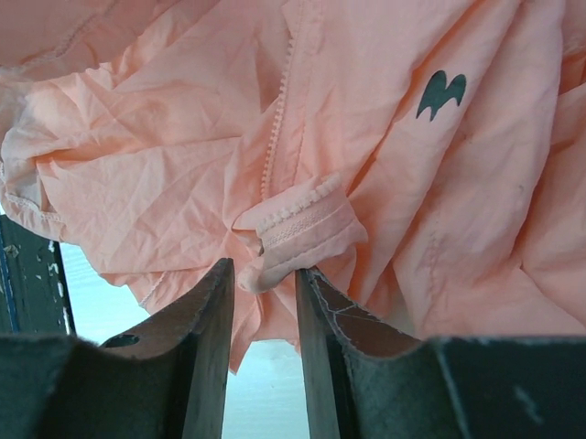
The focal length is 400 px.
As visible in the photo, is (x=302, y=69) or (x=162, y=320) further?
(x=302, y=69)

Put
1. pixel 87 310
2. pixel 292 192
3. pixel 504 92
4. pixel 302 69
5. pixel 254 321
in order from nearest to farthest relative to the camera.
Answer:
pixel 504 92, pixel 292 192, pixel 302 69, pixel 254 321, pixel 87 310

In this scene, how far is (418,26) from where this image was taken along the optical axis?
0.11 m

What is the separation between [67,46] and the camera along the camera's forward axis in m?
0.15

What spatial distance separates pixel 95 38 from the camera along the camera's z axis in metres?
0.16

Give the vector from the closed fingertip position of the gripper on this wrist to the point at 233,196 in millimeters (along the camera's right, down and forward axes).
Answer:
(-18, -28, 39)

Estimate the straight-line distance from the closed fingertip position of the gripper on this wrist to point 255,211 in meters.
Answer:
0.02

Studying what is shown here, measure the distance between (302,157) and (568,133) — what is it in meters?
0.10

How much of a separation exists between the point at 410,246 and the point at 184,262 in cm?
13.0

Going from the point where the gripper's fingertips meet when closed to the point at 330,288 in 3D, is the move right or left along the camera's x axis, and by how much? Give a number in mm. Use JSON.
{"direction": "right", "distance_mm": 21}

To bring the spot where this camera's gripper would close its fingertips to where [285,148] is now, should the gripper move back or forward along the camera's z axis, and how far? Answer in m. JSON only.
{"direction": "forward", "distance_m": 0.045}

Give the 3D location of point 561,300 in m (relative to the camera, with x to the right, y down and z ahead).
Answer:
(0.095, 0.029, 0.145)

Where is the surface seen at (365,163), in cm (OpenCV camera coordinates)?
(2.8, -2.2, 15.6)

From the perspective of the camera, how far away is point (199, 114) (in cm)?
23.1

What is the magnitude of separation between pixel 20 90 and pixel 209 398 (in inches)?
12.36

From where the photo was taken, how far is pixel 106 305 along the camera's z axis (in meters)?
0.28

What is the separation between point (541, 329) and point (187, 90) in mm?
205

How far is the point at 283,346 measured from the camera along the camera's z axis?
0.23m

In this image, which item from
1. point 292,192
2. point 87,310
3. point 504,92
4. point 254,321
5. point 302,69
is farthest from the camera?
point 87,310

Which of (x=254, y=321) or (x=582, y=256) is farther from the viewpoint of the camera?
(x=254, y=321)

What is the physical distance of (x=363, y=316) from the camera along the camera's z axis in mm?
90

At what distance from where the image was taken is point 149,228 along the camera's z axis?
22.7 centimetres

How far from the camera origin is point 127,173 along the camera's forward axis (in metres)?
0.23

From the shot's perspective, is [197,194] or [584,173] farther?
[197,194]

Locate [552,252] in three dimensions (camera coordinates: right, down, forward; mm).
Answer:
(94, 12, 149)

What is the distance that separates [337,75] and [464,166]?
0.193ft

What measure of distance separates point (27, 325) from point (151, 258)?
0.544 feet
